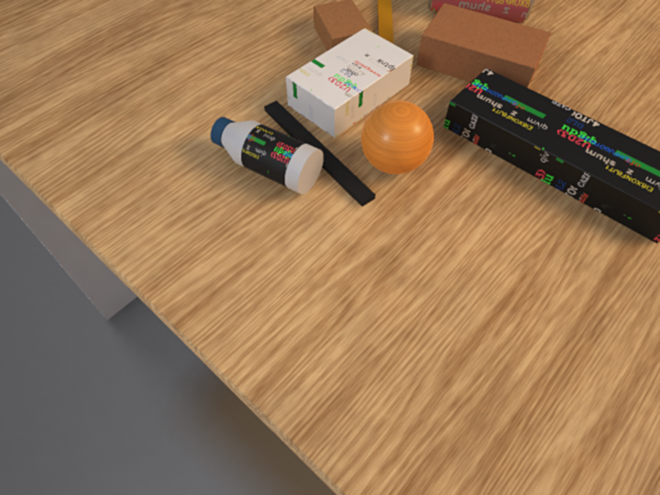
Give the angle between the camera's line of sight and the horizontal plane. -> 56°.
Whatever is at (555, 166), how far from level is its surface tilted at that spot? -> 90°.
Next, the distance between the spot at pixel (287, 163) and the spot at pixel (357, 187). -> 3 inches.
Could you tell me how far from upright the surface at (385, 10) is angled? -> 90°.
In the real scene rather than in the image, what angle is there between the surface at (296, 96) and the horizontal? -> 90°.
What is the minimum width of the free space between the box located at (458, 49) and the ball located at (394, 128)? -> 5 inches.
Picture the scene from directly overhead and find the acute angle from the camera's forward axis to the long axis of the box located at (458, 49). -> 63°.
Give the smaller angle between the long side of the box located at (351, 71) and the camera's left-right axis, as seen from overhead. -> 45°.
